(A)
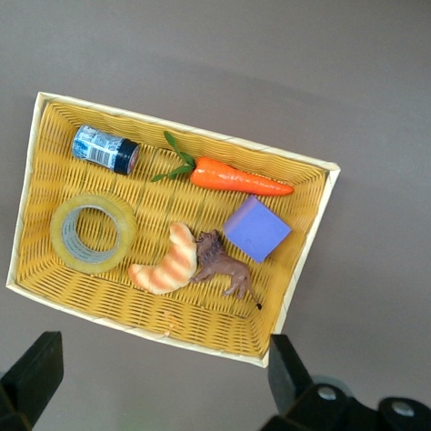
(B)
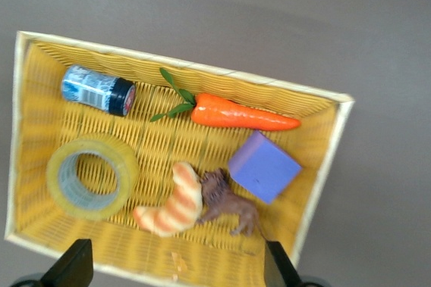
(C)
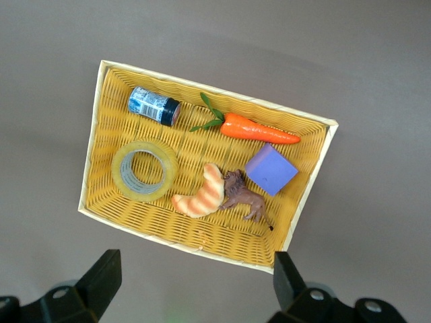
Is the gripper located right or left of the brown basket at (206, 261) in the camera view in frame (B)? left
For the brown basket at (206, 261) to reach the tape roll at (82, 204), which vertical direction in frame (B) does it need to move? up
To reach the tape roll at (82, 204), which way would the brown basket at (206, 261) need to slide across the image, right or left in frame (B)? left
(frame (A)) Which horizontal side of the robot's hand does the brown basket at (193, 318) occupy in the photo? right
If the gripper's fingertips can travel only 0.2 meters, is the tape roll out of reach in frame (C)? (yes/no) yes
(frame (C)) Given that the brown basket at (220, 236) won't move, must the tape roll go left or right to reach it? right
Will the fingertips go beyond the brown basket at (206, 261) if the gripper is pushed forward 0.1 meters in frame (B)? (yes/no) no
